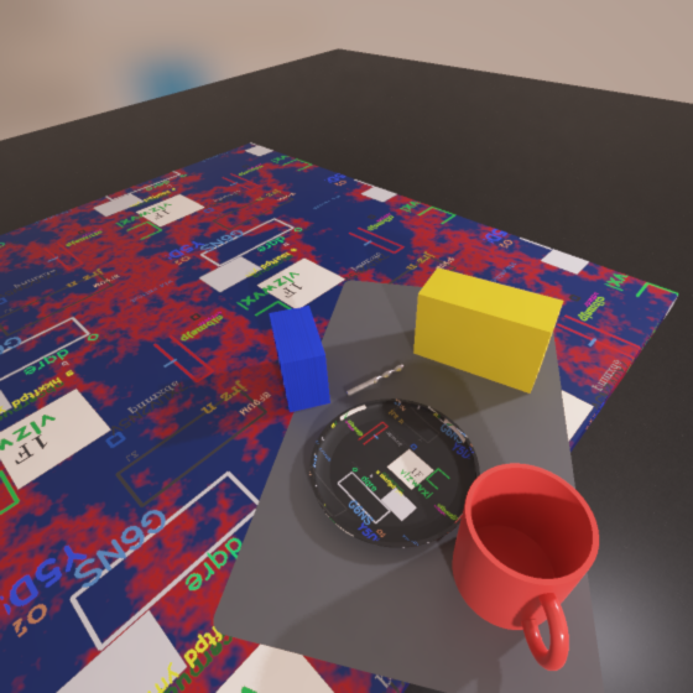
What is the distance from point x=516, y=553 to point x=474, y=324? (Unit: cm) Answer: roughly 21cm
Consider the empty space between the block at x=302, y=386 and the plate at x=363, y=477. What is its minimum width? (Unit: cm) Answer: roughly 3cm
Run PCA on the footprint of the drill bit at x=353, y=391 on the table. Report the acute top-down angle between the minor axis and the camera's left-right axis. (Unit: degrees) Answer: roughly 61°
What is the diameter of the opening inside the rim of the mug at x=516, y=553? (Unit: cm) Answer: roughly 8cm
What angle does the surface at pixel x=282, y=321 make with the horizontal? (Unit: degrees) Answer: roughly 0°
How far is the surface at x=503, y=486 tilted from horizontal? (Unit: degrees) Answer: roughly 90°
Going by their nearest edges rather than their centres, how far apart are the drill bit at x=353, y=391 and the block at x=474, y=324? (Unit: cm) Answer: roughly 3cm
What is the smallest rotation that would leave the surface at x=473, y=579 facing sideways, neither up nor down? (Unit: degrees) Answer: roughly 1°
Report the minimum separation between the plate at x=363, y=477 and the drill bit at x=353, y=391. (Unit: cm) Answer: roughly 2cm
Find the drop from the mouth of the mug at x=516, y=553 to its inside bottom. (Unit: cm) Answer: roughly 8cm
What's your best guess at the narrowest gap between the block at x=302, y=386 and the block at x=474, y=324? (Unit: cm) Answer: roughly 11cm
